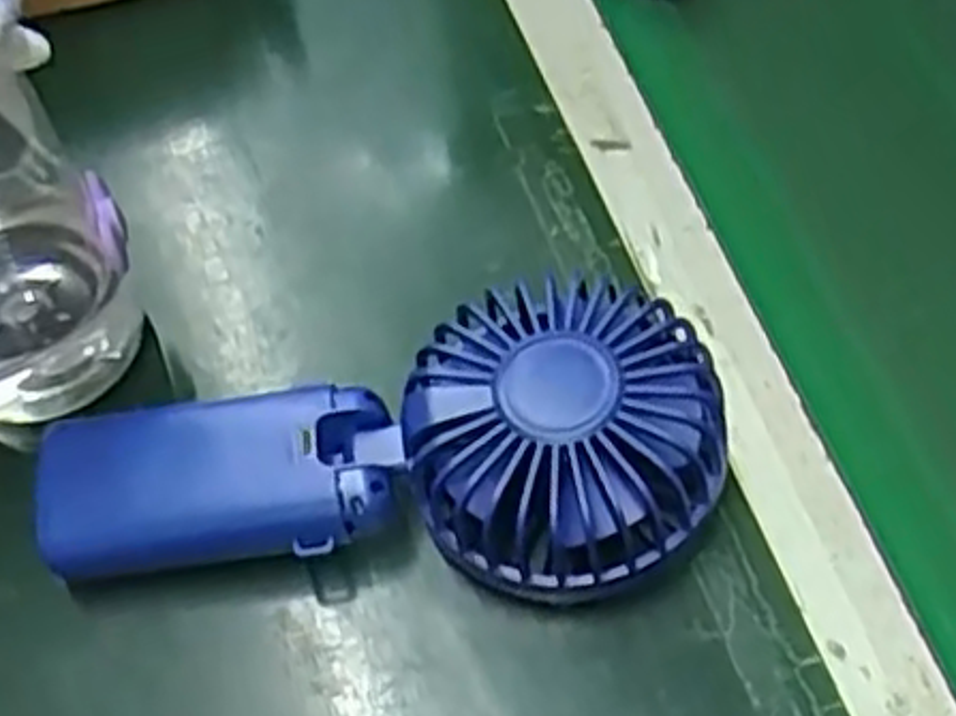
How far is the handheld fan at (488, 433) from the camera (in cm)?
33.3
